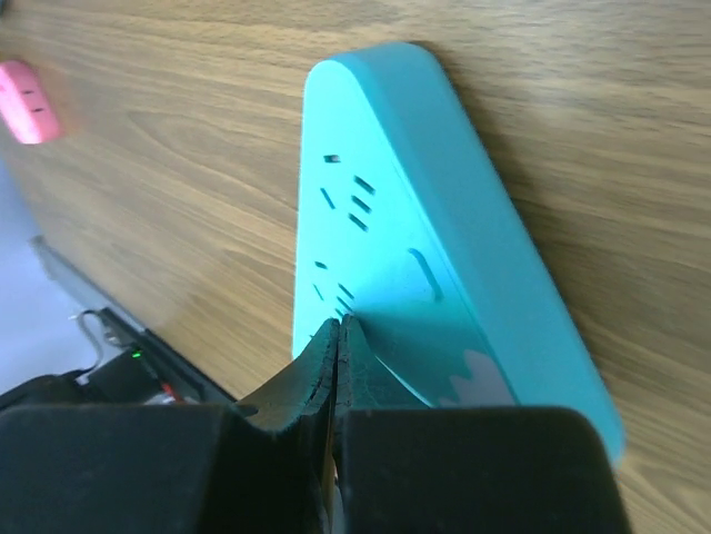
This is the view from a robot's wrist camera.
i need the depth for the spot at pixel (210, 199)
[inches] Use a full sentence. The spot at pixel (210, 199) appears at a camera distance of 9.6in.
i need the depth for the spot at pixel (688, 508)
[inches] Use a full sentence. The spot at pixel (688, 508) appears at a camera distance of 6.0in.
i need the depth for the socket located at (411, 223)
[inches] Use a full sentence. The socket located at (411, 223) appears at a camera distance of 4.2in.
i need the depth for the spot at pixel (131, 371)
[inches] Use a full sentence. The spot at pixel (131, 371) appears at a camera distance of 18.5in.
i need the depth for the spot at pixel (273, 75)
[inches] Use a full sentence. The spot at pixel (273, 75) appears at a camera distance of 6.6in.
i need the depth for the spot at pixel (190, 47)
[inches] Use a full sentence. The spot at pixel (190, 47) appears at a camera distance of 7.4in.
